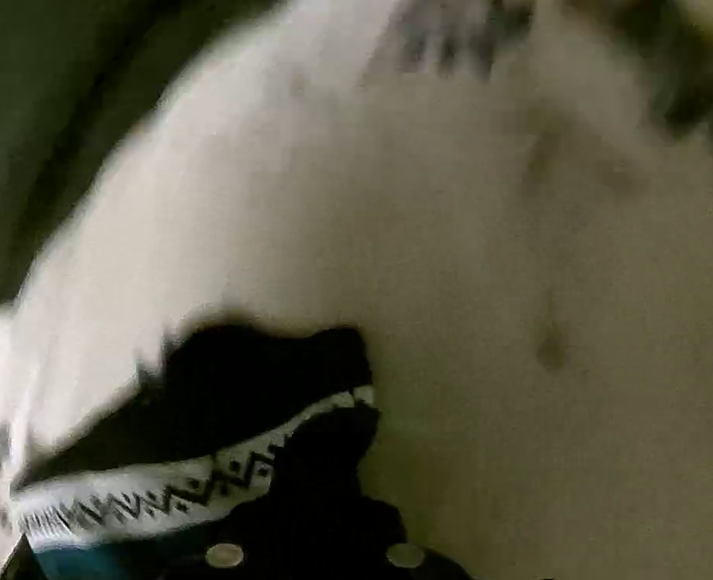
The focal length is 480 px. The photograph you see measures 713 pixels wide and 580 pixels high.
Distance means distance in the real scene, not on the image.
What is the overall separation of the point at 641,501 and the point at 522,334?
4.9cm

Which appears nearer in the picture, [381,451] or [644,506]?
[644,506]

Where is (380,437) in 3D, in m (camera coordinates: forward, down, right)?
(0.120, 0.038, 0.007)

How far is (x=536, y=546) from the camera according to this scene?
0.10 m

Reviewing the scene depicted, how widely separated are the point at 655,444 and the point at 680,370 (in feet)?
0.06

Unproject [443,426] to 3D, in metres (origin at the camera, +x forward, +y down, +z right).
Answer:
(0.113, 0.033, 0.022)

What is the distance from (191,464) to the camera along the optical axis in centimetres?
11.1

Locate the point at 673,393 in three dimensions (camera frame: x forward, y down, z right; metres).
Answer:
(0.086, 0.020, 0.070)

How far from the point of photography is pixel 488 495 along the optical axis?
4.19 inches

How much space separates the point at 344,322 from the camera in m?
0.12

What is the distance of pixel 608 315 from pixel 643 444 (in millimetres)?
30

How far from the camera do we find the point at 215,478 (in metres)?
0.11

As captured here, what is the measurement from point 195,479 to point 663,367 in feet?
0.38

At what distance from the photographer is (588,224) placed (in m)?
0.09

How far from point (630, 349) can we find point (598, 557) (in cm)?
5.1

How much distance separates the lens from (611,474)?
0.09 meters

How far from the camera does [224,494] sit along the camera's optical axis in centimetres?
11.0

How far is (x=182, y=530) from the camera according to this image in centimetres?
10.9

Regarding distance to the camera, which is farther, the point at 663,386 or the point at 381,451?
the point at 381,451
